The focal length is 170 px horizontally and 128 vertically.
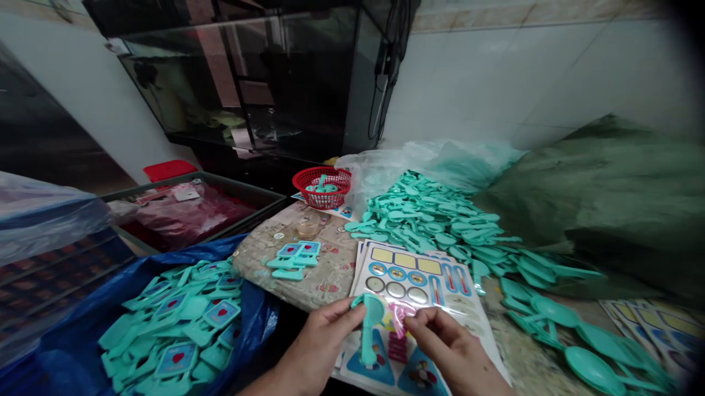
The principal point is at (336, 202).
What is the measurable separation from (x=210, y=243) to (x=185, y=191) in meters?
0.603

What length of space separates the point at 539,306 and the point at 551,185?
0.366m

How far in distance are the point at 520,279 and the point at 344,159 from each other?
55.4cm

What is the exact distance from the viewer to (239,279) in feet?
1.365

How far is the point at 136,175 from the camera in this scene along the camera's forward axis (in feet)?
4.668

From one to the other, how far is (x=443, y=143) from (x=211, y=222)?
1011 mm

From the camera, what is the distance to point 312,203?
566 mm

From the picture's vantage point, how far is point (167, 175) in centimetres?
138.9

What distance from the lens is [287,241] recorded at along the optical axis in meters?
0.436

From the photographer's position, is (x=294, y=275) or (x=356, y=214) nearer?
(x=294, y=275)

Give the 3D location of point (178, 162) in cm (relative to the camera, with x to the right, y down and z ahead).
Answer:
(-144.8, -48.8, 158.1)

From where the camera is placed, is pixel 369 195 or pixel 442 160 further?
pixel 442 160

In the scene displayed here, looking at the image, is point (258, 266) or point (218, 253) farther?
point (218, 253)

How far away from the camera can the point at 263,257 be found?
390mm

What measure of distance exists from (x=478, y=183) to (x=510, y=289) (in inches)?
18.33

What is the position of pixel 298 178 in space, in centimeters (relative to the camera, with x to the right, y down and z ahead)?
(-11.3, -9.6, 51.7)

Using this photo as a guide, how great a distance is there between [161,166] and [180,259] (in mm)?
1439

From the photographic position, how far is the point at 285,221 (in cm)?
50.8

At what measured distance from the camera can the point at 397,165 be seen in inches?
18.08

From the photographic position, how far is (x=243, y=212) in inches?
36.26

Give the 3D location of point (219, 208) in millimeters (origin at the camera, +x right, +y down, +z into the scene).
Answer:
(-596, 41, 881)
